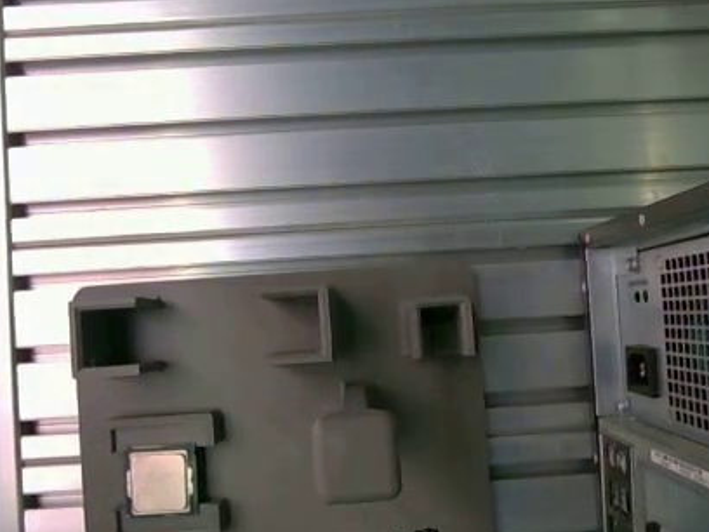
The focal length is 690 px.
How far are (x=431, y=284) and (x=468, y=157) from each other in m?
0.075

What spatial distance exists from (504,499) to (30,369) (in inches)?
10.67

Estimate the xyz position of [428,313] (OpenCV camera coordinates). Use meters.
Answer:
(0.038, 0.024, 0.349)

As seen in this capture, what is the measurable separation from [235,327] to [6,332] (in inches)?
5.03

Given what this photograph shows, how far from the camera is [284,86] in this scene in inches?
15.37

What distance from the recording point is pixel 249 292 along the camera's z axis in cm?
37.5

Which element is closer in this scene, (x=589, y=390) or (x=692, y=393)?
(x=692, y=393)

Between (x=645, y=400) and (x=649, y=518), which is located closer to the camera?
(x=649, y=518)

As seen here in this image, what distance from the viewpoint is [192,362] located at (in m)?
0.372

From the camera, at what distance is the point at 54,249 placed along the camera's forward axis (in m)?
0.385

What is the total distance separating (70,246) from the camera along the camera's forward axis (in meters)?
0.385

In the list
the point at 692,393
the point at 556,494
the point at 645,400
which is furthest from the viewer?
the point at 556,494

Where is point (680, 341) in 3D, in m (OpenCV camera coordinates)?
(0.143, 0.033, 0.295)

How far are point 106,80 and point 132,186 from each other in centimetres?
6.2

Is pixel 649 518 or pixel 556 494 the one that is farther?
pixel 556 494

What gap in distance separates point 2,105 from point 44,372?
0.151m

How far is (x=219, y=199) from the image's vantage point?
0.386 m

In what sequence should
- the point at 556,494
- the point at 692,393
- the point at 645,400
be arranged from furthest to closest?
the point at 556,494
the point at 645,400
the point at 692,393

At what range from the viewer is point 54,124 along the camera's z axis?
390 millimetres

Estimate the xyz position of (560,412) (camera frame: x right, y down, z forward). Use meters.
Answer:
(0.114, 0.081, 0.374)

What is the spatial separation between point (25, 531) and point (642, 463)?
32.5 centimetres

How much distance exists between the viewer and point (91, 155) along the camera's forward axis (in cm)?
38.9

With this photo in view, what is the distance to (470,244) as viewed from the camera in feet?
1.255
